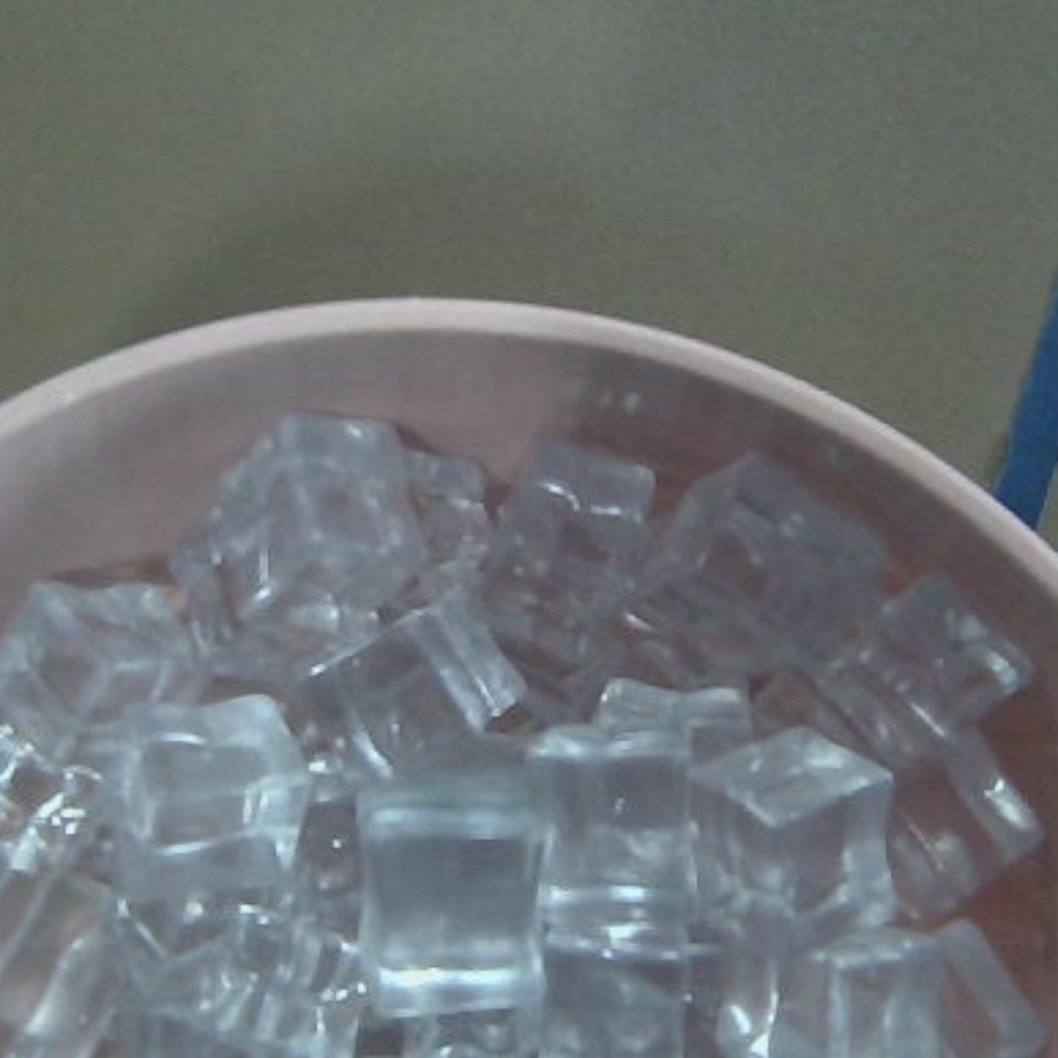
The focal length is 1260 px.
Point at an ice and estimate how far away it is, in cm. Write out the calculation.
Position in the image: (449, 840)
Edge pixels: (450, 776), (455, 1011)
Apparent size = √((455 − 450)² + (1011 − 776)²) = 235 px
True size ≈ 3.1 cm
Depth = focal length × true size ÷ apparent size = 1260 × 3.1 ÷ 235 = 16.6 cm
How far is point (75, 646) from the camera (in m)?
0.19
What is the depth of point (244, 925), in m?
0.19
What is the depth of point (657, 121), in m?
0.23
